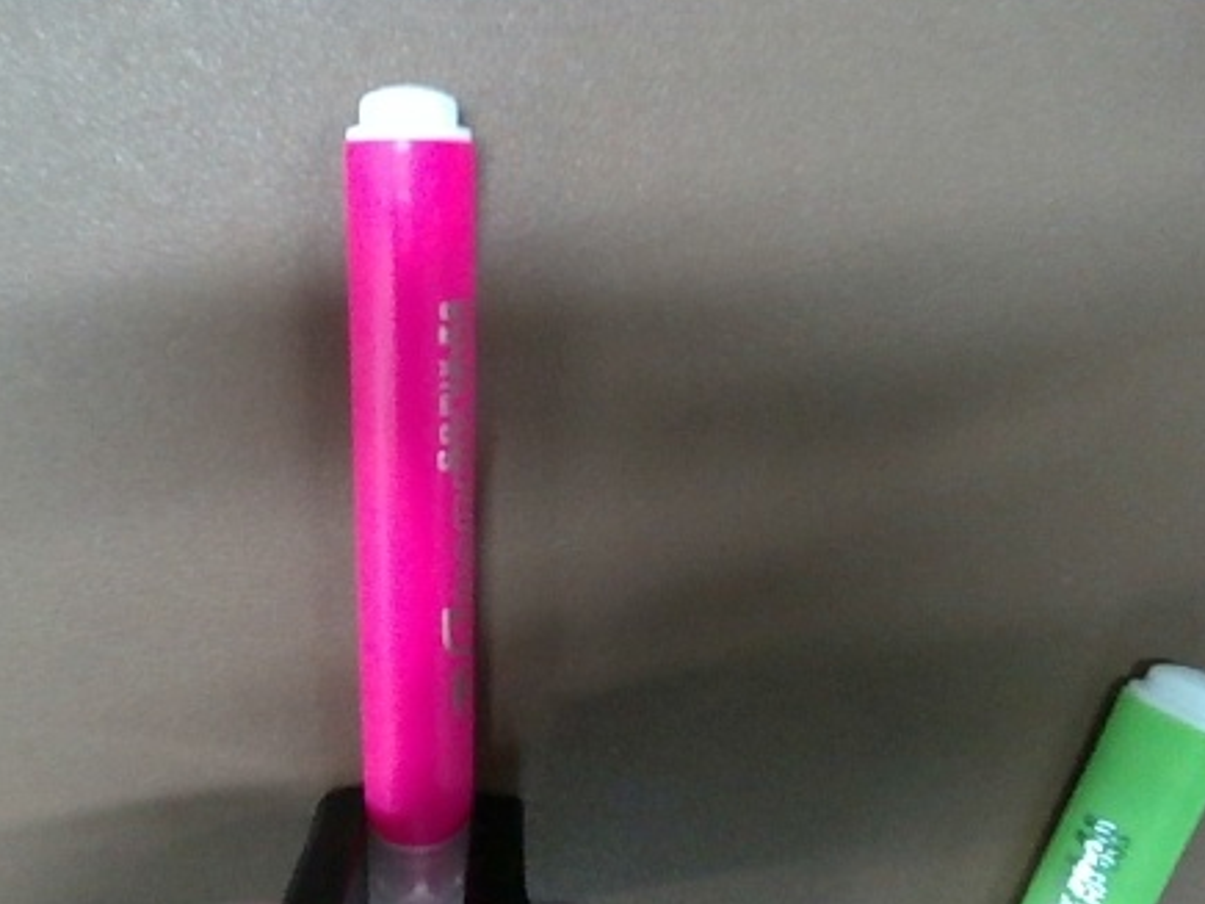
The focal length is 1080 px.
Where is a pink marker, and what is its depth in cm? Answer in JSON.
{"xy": [410, 156], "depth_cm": 12.0}
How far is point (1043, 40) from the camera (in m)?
0.131
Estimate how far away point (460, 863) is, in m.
0.146
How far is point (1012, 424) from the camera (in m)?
0.144
